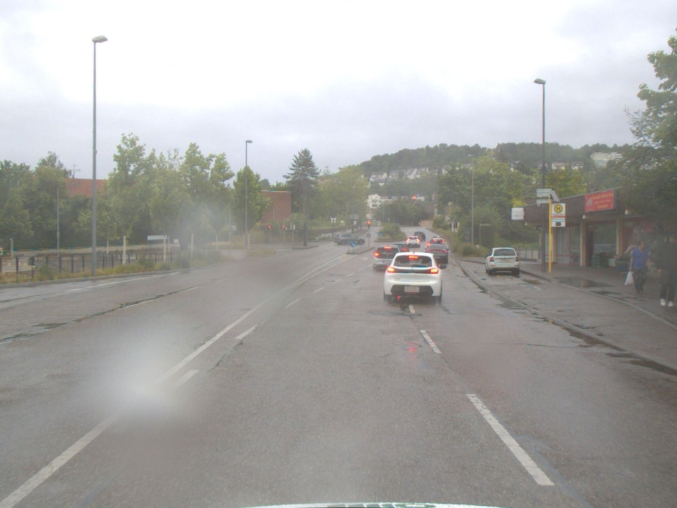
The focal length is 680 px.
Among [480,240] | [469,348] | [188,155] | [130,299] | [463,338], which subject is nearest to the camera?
[469,348]

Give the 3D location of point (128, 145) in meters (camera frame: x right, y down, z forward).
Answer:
(-10.41, -5.10, 33.95)

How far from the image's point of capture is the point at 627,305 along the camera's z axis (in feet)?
59.2

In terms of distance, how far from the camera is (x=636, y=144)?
94.8 feet

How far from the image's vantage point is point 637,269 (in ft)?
77.2

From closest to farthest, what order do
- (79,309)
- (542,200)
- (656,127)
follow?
(79,309)
(656,127)
(542,200)

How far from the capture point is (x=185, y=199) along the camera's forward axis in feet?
129

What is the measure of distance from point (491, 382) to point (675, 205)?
2168 cm

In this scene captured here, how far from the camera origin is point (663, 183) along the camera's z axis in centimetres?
2754

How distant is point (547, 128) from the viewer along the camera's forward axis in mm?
37246

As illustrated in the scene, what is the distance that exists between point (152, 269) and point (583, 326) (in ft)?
82.0

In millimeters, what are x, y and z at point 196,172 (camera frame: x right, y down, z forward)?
(-9101, -4997, 43818)

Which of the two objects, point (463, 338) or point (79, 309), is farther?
point (79, 309)

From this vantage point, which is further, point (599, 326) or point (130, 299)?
point (130, 299)

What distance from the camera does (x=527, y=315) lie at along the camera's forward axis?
54.6ft

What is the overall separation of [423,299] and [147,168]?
62.5ft

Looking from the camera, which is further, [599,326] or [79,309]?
[79,309]

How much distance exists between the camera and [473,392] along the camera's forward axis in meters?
7.40

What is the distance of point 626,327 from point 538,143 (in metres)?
25.4

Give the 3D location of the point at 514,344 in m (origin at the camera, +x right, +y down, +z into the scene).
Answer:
(2.98, 1.47, 11.54)

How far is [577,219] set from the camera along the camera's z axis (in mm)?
43279

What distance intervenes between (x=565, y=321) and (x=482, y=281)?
1549 centimetres

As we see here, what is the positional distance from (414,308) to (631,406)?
10.5 metres
